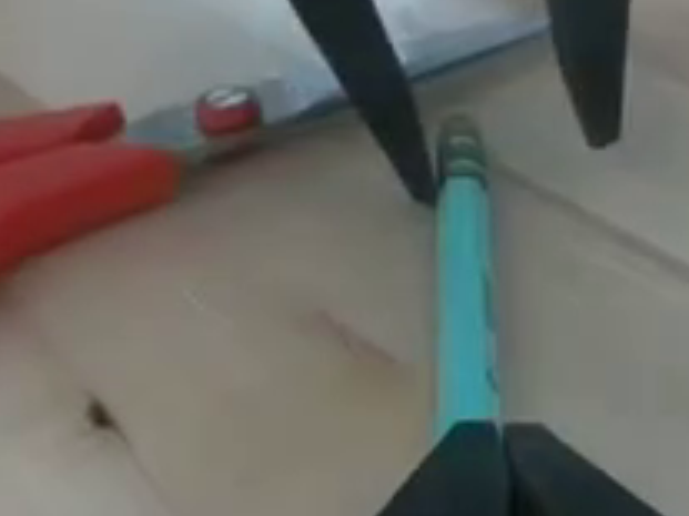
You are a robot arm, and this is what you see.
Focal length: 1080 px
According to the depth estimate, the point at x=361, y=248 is 0.135 m from the camera.
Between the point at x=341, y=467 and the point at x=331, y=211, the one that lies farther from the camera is the point at x=331, y=211.
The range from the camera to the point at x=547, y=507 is 0.083 m.
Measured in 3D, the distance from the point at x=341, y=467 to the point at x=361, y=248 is 0.037 m.
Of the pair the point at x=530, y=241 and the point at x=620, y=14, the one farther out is the point at x=620, y=14.
